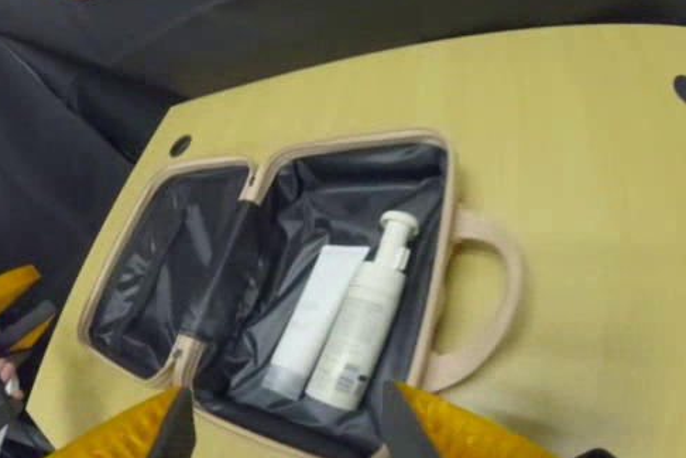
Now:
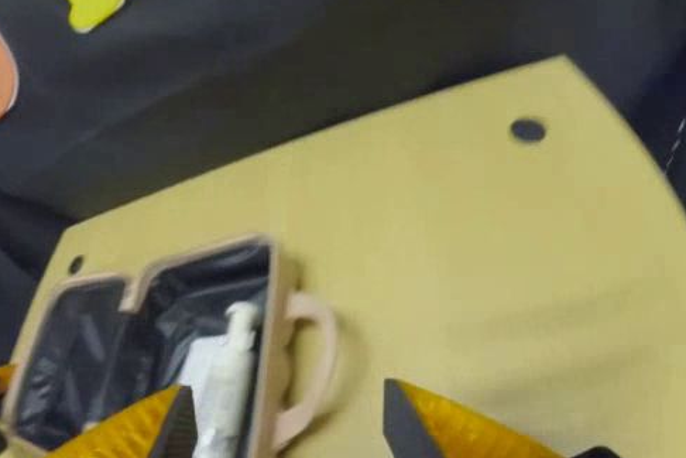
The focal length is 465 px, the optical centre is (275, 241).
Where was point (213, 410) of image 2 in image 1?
[346, 341]
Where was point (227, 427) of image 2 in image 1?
[364, 364]
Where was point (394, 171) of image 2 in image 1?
[564, 86]
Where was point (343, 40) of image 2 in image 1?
out of view
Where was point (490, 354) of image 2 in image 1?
[652, 311]
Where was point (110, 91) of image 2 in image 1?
out of view
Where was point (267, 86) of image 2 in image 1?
out of view
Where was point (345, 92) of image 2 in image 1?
out of view
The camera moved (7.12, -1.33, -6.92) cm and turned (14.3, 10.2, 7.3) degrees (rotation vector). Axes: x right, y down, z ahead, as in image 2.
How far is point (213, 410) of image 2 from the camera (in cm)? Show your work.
Same point in image 1: (346, 341)
Lens distortion: too large to triangulate
Depth by eye ≈ 43.6 cm
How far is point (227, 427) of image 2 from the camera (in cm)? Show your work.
Same point in image 1: (364, 364)
Lens distortion: too large to triangulate
Depth by eye ≈ 42.4 cm
